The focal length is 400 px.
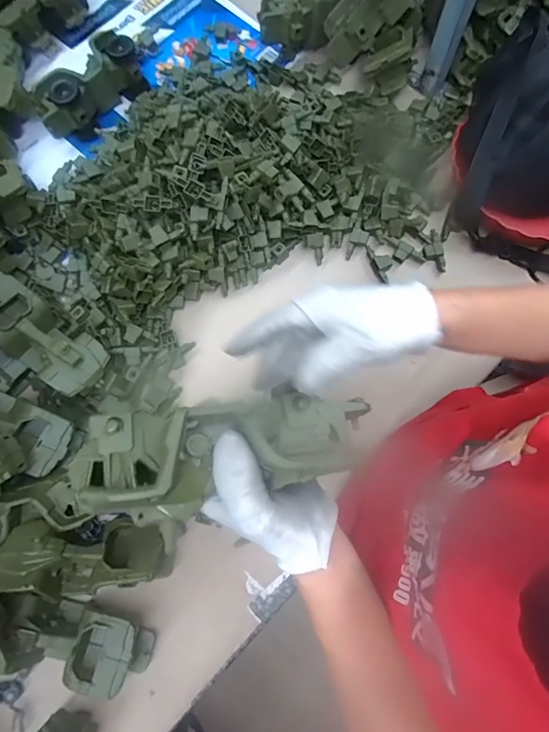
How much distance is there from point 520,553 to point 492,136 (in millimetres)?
577

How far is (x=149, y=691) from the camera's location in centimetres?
48.1

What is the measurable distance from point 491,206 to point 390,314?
1.454ft

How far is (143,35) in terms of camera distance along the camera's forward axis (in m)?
0.703

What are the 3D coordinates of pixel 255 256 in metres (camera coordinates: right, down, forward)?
(-0.027, -0.159, 0.586)

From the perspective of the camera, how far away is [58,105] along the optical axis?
0.610m

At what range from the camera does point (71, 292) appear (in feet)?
1.975

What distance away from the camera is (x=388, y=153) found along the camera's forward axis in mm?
607

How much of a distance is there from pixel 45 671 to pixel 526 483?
60.1cm

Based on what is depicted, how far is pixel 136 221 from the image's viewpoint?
22.08 inches

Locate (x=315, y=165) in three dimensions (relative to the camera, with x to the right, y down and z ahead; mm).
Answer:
(57, -279, 563)

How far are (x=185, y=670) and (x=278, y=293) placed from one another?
532mm

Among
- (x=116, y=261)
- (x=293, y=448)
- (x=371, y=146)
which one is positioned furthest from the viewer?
(x=371, y=146)

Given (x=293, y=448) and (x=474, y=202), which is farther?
(x=474, y=202)

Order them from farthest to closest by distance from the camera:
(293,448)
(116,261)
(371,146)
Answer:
(371,146)
(116,261)
(293,448)

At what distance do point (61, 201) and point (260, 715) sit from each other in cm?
140.2

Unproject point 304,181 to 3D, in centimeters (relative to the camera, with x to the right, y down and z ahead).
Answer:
(4.4, -26.6, 58.2)

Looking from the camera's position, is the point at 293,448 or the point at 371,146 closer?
the point at 293,448

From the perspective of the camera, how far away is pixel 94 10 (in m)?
0.735

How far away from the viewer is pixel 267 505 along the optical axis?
249 millimetres

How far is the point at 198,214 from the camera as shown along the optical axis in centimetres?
54.9

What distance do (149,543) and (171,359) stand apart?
0.237 m
